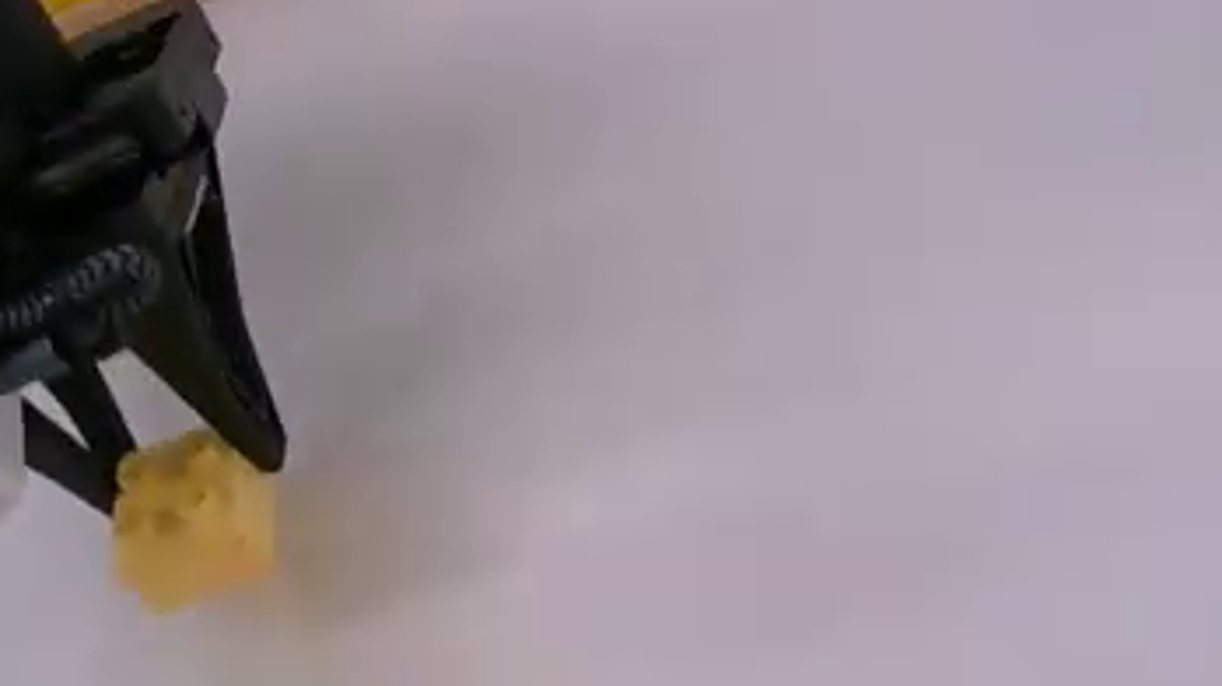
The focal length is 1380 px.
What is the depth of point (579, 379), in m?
0.352
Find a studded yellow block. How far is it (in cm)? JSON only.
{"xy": [194, 512], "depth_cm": 31.3}
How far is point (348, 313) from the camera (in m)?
0.389
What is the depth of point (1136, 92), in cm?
34.4
